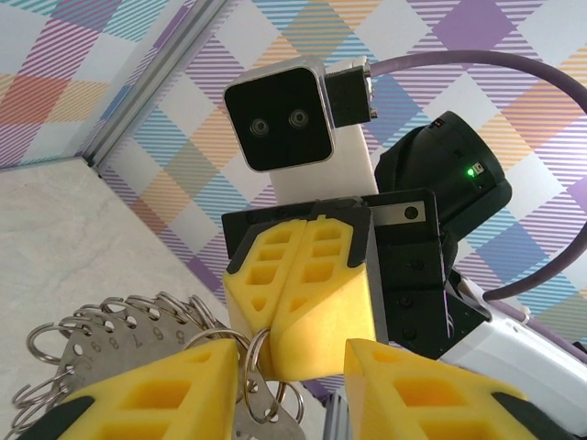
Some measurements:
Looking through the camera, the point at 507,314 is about 29 cm away.
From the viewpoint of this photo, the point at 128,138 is 74 cm away.
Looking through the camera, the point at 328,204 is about 16 cm away.
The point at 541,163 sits 60 cm from the camera.
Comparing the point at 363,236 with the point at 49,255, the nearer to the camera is the point at 363,236.
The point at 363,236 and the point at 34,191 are 61 cm apart.
